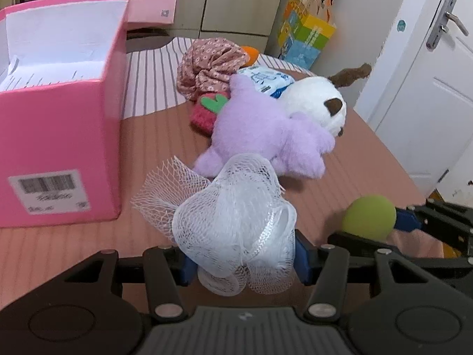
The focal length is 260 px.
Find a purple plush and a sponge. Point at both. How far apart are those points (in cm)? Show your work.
Purple plush: at (262, 129), depth ≈ 19.2 cm
Sponge: at (369, 217), depth ≈ 17.6 cm
Difference across the image ≈ 10.2 cm
Depth difference = 19.2 − 17.6 = 1.6 cm
Distance = √(difference across the image² + depth difference²) = √(10.2² + 1.6²) = 10.3 cm
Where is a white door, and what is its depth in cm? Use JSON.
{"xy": [444, 73], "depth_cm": 67.0}
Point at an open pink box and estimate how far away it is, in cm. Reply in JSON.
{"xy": [41, 133], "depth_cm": 9.8}
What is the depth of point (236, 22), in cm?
102.5
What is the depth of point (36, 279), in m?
0.119
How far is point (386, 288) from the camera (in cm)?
6.6
